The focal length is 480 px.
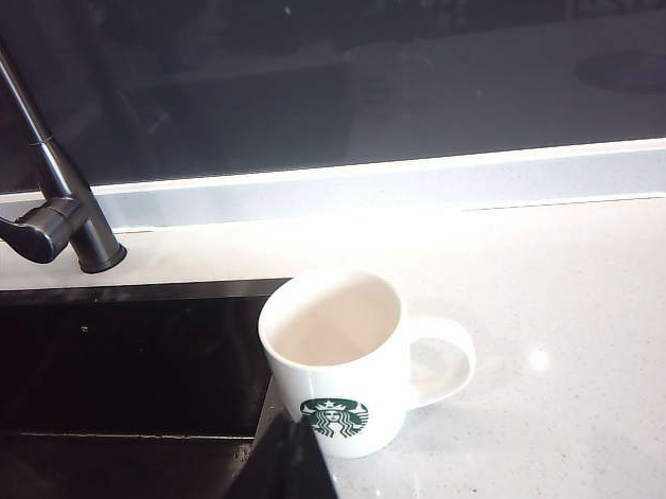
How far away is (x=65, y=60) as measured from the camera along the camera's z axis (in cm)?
47.6

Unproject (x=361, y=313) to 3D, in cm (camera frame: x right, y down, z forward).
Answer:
(1.8, 4.1, 31.2)

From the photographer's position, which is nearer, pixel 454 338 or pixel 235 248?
pixel 454 338

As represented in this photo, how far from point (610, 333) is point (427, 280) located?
0.470ft

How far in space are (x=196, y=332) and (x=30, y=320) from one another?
0.178 metres

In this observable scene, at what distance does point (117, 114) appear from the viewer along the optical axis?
50.5 centimetres

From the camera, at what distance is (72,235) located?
47.5 centimetres

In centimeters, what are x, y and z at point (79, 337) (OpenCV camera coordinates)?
(-23.2, 8.0, 44.6)

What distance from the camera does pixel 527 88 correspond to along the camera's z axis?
0.447 m

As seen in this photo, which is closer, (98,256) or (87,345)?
(87,345)

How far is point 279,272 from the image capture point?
466 mm

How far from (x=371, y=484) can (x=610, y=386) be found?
0.548 ft

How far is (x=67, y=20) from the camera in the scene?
1.480ft

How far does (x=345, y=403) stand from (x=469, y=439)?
0.092m

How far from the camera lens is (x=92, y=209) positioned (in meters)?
0.499

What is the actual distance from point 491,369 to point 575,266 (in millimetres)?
138

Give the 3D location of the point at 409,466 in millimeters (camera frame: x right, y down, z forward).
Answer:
(46, 130, 289)

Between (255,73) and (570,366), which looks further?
(255,73)

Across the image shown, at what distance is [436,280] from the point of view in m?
0.422

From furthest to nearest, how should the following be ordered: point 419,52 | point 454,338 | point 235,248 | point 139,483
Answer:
point 235,248
point 419,52
point 139,483
point 454,338

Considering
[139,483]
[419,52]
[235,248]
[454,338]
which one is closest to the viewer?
[454,338]

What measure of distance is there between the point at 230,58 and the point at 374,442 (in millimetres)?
361

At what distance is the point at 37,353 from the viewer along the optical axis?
43.8 cm
